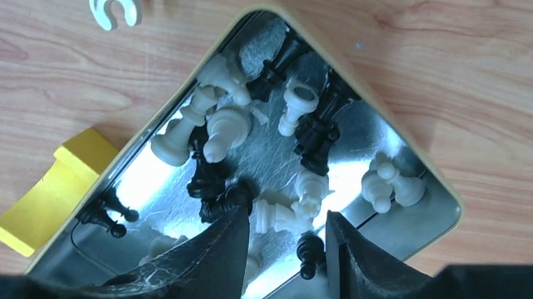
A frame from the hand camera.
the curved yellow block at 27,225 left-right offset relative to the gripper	left 14.0 centimetres
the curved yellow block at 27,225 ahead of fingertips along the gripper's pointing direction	1.5 centimetres
